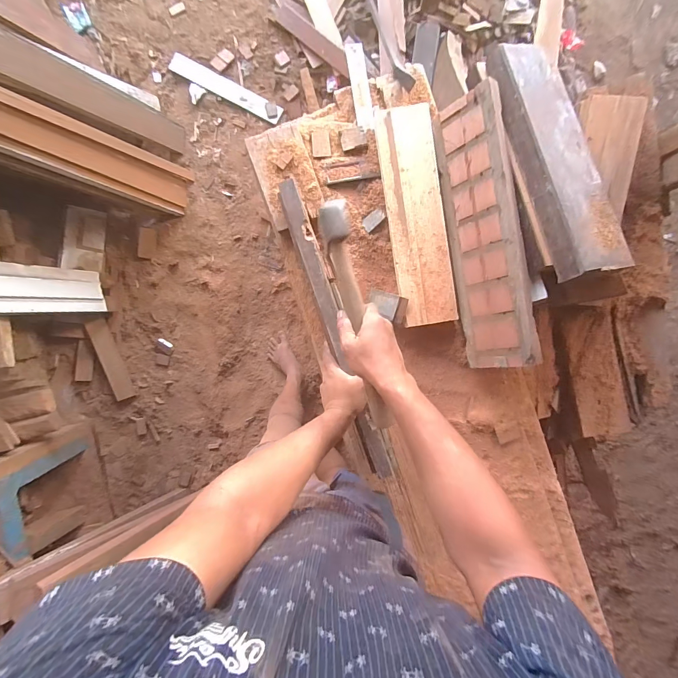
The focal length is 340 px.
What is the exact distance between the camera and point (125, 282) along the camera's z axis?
4.333 feet

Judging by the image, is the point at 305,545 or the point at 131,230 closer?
the point at 305,545

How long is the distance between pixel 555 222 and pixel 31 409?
1.535 meters

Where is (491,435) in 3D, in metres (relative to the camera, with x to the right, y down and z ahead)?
(0.328, 0.207, 0.724)

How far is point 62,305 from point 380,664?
1393mm

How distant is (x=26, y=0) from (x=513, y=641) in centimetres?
184.5

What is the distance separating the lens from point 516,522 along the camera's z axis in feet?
1.173

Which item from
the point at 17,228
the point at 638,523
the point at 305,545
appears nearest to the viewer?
the point at 305,545

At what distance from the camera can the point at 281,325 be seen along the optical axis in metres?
1.363

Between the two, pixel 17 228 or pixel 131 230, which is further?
pixel 131 230

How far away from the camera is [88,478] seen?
51.90 inches

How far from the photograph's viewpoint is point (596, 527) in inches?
58.55

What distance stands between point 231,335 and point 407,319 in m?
0.868

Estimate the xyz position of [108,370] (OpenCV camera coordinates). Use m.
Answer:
(-0.912, 0.123, 1.339)

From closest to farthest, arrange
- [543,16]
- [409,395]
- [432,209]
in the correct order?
[409,395]
[432,209]
[543,16]

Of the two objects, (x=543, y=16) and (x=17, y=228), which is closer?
(x=543, y=16)

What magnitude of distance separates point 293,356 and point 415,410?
95.1 centimetres

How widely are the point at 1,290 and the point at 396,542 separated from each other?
1.248 m

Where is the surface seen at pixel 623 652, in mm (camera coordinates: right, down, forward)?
(1228, 1356, 1460)

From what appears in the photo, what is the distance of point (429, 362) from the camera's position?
2.396 ft

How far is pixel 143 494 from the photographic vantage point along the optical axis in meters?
1.406

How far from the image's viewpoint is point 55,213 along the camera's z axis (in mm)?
1249

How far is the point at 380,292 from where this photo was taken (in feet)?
2.320
